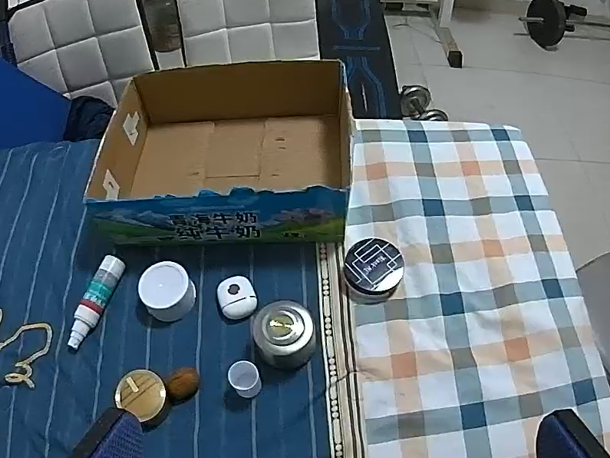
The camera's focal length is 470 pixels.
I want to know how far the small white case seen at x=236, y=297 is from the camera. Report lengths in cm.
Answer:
54.6
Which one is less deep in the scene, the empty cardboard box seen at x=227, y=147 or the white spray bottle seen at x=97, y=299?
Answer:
white spray bottle
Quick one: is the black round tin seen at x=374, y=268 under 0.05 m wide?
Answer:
No
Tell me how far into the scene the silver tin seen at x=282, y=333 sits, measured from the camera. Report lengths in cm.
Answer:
49.7
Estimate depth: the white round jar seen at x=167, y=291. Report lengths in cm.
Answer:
52.9
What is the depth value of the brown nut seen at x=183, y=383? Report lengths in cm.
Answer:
48.6
